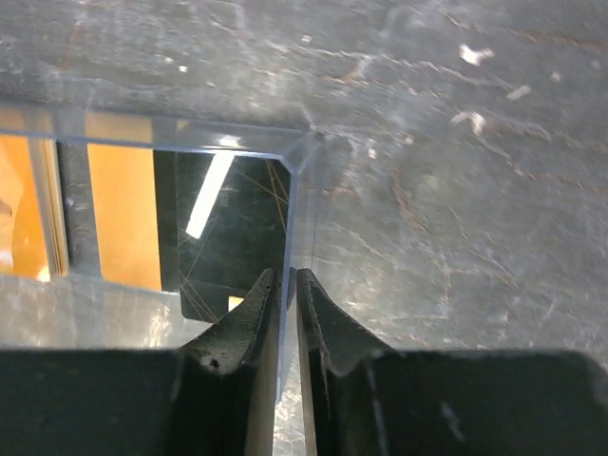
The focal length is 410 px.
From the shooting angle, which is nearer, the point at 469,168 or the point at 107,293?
the point at 469,168

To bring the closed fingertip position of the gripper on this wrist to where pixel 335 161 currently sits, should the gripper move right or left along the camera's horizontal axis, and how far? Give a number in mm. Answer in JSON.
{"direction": "right", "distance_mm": 19}

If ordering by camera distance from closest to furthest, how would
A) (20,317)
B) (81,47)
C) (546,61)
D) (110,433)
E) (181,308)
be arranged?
(110,433) < (546,61) < (81,47) < (181,308) < (20,317)

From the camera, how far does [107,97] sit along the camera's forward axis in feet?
0.615

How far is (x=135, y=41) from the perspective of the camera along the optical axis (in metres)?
0.177

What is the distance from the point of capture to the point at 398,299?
0.642 ft

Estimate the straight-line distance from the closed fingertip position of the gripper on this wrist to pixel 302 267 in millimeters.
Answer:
50

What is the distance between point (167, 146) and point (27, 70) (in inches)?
3.19

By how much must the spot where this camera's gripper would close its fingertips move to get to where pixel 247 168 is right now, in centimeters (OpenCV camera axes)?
(-1.9, -4.4, 3.3)

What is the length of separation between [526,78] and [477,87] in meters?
0.017

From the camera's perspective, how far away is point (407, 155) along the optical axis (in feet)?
0.566

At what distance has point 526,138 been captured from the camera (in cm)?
16.2

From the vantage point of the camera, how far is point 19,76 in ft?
0.630

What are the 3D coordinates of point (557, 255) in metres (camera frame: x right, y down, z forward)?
(0.107, 0.011, 0.175)

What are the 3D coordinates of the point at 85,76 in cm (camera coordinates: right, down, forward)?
(-10.1, -7.0, 18.6)

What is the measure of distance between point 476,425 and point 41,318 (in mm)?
278

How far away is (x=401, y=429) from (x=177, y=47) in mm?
182

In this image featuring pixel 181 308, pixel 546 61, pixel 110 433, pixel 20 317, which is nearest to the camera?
pixel 110 433

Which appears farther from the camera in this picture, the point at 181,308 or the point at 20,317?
the point at 20,317

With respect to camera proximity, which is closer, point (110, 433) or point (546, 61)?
point (110, 433)

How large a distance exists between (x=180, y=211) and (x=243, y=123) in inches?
2.09

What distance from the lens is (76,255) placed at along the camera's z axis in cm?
22.1

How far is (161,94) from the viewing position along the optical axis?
7.19 inches

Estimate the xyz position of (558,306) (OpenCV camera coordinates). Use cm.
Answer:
(11.2, 3.5, 18.3)

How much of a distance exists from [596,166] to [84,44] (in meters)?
0.221

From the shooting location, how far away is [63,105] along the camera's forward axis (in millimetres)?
193

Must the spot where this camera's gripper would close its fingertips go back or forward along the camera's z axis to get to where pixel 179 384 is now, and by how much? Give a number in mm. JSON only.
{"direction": "back", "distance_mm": 117}
